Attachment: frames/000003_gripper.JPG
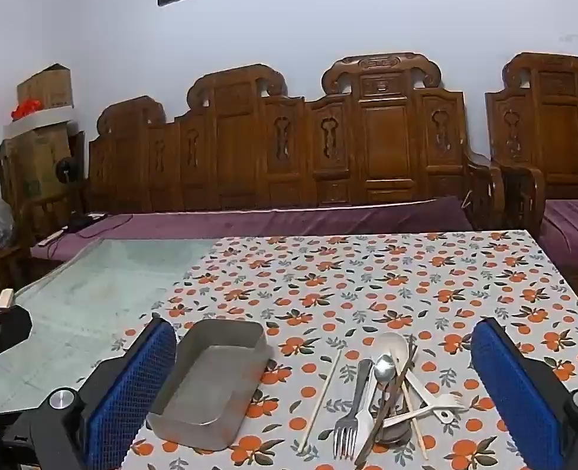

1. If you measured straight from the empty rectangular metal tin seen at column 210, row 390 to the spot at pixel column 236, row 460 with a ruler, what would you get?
Straight-line distance, the empty rectangular metal tin seen at column 210, row 390 to the spot at pixel column 236, row 460: 133 mm.
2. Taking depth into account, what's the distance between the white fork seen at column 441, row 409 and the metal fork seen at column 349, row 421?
The estimated distance from the metal fork seen at column 349, row 421 to the white fork seen at column 441, row 409 is 111 mm.
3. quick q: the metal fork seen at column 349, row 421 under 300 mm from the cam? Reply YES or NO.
NO
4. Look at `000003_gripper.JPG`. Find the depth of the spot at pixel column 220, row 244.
The spot at pixel column 220, row 244 sits 1008 mm from the camera.
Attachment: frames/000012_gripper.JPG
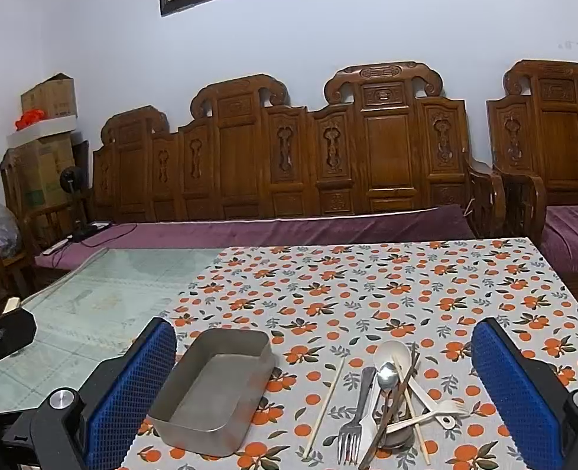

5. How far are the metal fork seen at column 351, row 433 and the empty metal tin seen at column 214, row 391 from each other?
The actual distance between the metal fork seen at column 351, row 433 and the empty metal tin seen at column 214, row 391 is close to 222 mm.
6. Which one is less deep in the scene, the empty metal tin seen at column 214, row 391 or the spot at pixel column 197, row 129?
Between the empty metal tin seen at column 214, row 391 and the spot at pixel column 197, row 129, the one more in the foreground is the empty metal tin seen at column 214, row 391.
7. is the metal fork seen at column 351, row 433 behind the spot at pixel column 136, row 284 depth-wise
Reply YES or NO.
NO
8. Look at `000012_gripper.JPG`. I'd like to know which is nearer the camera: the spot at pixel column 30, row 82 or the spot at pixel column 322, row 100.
Looking at the spot at pixel column 30, row 82 and the spot at pixel column 322, row 100, the camera sits closer to the spot at pixel column 322, row 100.
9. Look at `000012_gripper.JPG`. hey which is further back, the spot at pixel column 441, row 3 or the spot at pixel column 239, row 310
Of the two, the spot at pixel column 441, row 3 and the spot at pixel column 239, row 310, the farther is the spot at pixel column 441, row 3.
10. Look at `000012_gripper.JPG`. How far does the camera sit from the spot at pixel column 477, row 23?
The estimated depth of the spot at pixel column 477, row 23 from the camera is 1249 mm.
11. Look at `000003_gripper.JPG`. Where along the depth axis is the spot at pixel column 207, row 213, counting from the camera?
Relative to the camera, the spot at pixel column 207, row 213 sits at a depth of 1717 mm.
